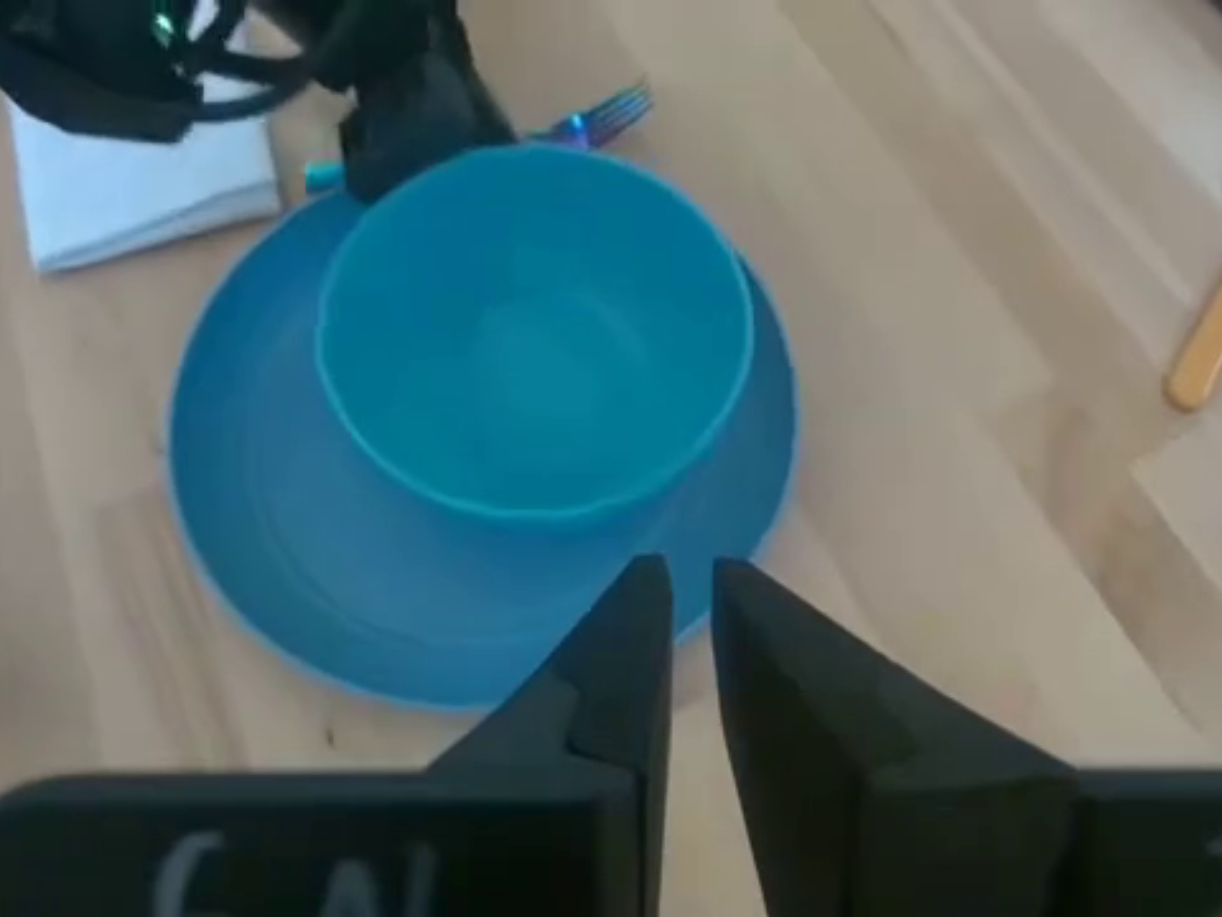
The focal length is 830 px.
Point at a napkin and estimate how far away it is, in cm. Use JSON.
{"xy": [118, 194], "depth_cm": 39.1}
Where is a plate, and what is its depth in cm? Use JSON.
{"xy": [418, 599], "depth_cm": 32.2}
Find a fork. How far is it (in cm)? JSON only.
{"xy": [589, 128], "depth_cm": 42.6}
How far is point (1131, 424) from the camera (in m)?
0.372
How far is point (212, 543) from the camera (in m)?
0.312
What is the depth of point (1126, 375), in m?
0.382
